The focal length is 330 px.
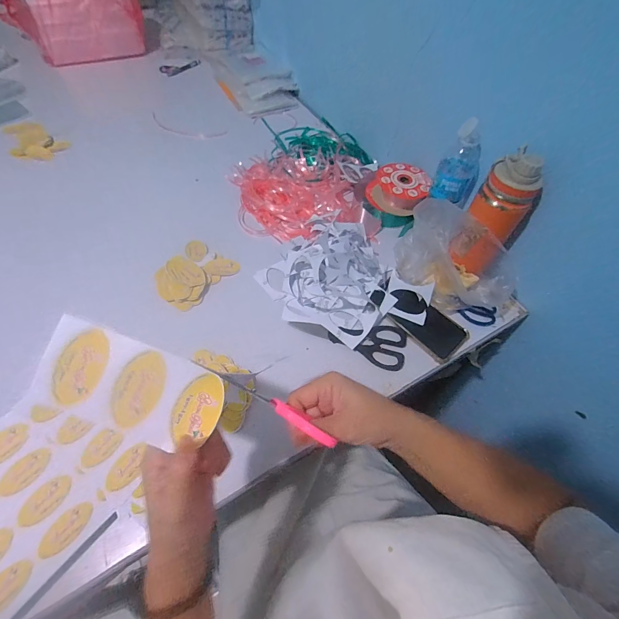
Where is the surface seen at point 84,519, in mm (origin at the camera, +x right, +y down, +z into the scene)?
(-269, 251, 400)

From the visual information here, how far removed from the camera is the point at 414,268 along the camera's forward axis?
0.597 meters

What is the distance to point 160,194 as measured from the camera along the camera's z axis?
74.1 cm

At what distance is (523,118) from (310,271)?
1.281 feet

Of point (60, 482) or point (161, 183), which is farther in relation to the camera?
point (161, 183)

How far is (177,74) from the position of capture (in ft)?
3.351

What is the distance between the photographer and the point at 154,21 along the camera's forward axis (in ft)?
4.332

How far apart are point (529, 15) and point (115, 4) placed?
1.170m

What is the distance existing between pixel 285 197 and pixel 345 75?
378 millimetres

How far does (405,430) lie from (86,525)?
391 mm

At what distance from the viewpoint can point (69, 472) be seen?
431 millimetres

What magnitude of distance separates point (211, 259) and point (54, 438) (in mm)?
358

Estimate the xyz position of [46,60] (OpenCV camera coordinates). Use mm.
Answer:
(-805, -765, 1026)

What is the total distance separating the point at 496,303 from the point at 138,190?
76.7 cm

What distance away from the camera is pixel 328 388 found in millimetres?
321

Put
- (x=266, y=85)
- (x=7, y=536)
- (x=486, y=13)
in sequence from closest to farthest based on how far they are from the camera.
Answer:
(x=7, y=536) < (x=486, y=13) < (x=266, y=85)

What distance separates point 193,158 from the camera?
2.692 feet

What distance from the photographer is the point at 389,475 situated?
596 millimetres

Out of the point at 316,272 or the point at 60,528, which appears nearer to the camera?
the point at 60,528

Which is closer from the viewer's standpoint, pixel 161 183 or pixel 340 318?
pixel 340 318

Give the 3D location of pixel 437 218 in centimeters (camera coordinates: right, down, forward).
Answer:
(21.5, -15.2, 56.1)

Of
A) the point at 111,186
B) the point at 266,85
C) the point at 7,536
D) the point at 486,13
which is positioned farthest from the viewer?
the point at 266,85

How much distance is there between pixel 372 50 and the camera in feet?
2.342
